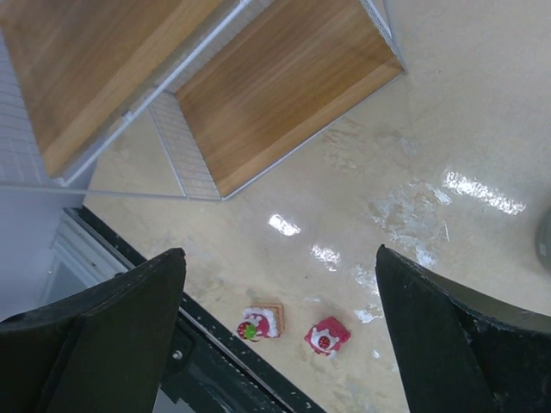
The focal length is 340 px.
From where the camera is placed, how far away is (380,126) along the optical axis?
0.406 m

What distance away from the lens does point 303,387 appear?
455 millimetres

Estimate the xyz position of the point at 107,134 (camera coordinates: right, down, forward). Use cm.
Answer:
(-14.0, -6.2, 26.8)

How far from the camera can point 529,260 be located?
342mm

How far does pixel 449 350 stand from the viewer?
0.083 meters

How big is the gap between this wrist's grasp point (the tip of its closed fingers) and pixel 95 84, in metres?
0.210

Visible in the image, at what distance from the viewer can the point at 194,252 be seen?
1.753ft

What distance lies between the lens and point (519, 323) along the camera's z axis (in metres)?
0.064

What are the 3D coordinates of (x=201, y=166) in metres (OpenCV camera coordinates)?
(-0.120, -0.068, 0.507)

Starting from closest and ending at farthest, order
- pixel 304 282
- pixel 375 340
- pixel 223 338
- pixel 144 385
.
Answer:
pixel 144 385 < pixel 375 340 < pixel 304 282 < pixel 223 338

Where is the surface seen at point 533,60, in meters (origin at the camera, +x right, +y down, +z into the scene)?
(0.254, -0.153, 0.339)

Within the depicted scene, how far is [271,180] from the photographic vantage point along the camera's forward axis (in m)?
0.472

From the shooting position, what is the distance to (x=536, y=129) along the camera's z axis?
1.110 ft

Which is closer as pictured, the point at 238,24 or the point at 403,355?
the point at 403,355

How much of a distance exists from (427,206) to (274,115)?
0.227 metres

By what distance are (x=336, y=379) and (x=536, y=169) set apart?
33.3 cm

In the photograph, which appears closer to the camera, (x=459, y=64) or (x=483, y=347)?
(x=483, y=347)

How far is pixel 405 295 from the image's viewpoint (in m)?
0.113

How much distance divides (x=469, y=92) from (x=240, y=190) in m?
0.311

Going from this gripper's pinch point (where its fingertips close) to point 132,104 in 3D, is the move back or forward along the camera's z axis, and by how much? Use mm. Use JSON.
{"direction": "forward", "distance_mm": 95}

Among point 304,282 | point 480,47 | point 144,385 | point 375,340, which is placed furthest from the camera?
point 304,282

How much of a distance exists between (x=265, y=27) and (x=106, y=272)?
1.643 ft

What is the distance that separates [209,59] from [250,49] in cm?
7.1

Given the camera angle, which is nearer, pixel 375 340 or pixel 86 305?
pixel 86 305

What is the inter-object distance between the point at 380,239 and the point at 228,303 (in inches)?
9.61

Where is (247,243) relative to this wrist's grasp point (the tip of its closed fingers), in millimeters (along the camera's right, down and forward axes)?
(-49, 27, 341)

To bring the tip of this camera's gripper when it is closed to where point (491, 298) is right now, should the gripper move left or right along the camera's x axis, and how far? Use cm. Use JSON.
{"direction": "right", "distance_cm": 5.6}
